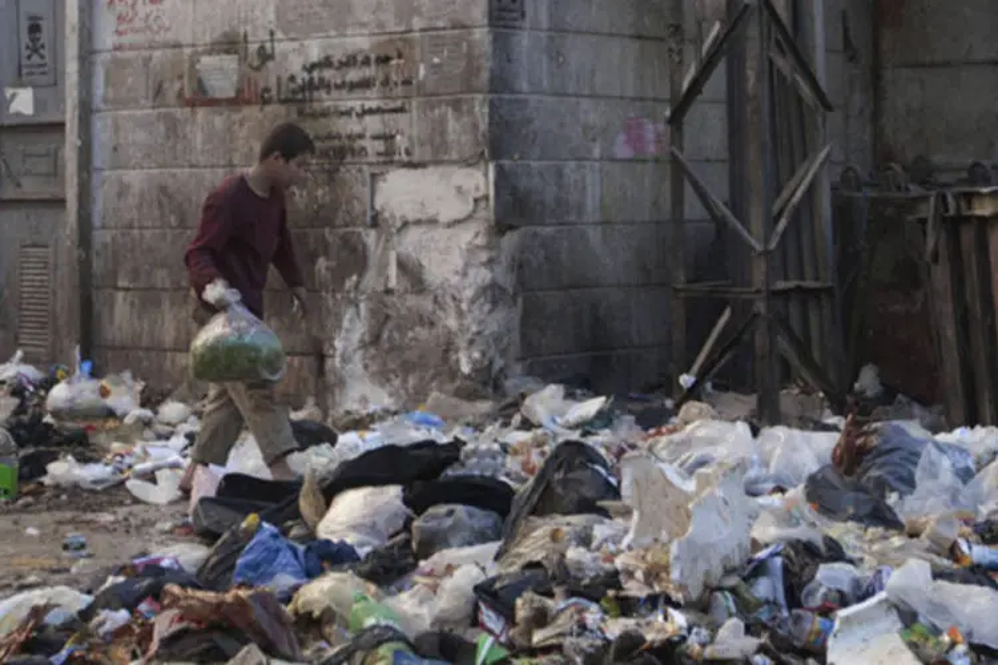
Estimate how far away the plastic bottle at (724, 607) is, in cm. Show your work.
Edge pixels: (719, 590), (719, 625)
Physical span ~ 11.2 cm
Span in the image = 625 - 590 = 35 px
Focal length ~ 3550 px
Depth = focal length * physical span / span in the image = 3550 * 11.2 / 35 = 1136.0 cm
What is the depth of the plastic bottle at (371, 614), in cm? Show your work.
Edge pixels: (348, 622), (399, 622)
Physical span ~ 16.2 cm
Span in the image = 399 - 348 = 51 px
Depth = focal length * physical span / span in the image = 3550 * 16.2 / 51 = 1127.6 cm
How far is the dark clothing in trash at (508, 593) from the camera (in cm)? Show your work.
Edge pixels: (490, 609), (544, 566)
Physical span ~ 22.4 cm
Span in the image = sqrt((544 - 490)**2 + (609 - 566)**2) = 69 px
Depth = focal length * physical span / span in the image = 3550 * 22.4 / 69 = 1152.5 cm
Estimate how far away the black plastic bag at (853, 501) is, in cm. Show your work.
Edge pixels: (807, 478), (903, 528)
Physical span ~ 42.6 cm
Span in the image = sqrt((903 - 807)**2 + (528 - 478)**2) = 108 px
Depth = focal length * physical span / span in the image = 3550 * 42.6 / 108 = 1400.3 cm
